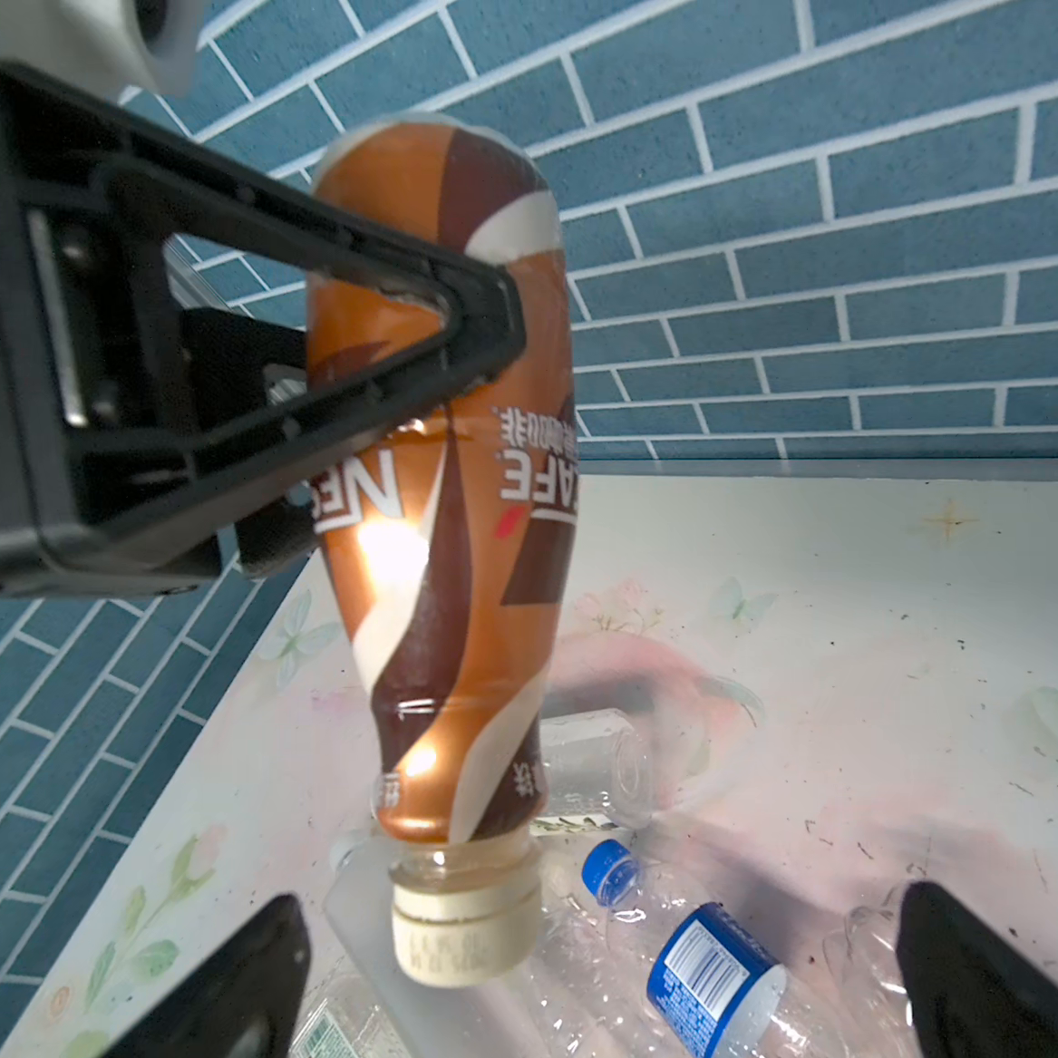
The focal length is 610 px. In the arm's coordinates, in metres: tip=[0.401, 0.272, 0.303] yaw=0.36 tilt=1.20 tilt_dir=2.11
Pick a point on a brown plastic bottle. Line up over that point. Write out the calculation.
Brown plastic bottle: pixel (445, 515)
Where the gripper would land: (841, 1052)
Gap right in the image ≈ -0.012 m
Gap up in the image ≈ 0.056 m
Image right, in the arm's axes = (cos(yaw), sin(yaw)) = (cos(0.36), sin(0.36)) = (0.936, 0.352)
Image up, in the arm's axes = (-sin(yaw), cos(yaw)) = (-0.352, 0.936)
Move = gap right · image right + gap up · image up = -0.012 · (0.936, 0.352) + 0.056 · (-0.352, 0.936) = (-0.031, 0.048) m
Target = tip + move = (0.401, 0.272) + (-0.031, 0.048) = (0.370, 0.320) m
Distance to move = √((-0.031)² + 0.048²) = 0.057 m
Lined up already (within 0.02 m)? 0.057 ≥ 0.02, so no
